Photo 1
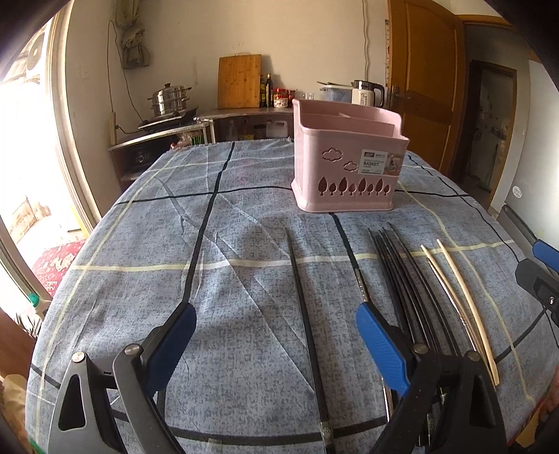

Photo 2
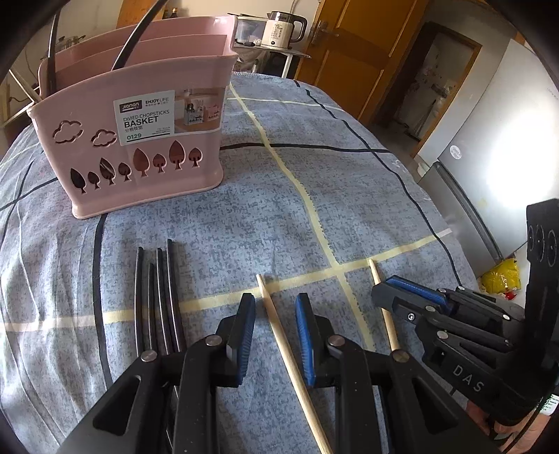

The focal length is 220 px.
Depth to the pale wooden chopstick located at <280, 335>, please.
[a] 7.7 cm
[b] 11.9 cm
b
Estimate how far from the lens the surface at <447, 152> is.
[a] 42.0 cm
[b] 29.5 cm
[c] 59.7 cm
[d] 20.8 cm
c
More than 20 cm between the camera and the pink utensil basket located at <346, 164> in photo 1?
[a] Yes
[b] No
a
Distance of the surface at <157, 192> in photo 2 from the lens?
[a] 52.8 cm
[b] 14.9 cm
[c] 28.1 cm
b
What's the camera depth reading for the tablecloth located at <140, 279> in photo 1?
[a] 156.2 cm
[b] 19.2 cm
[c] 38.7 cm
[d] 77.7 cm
b
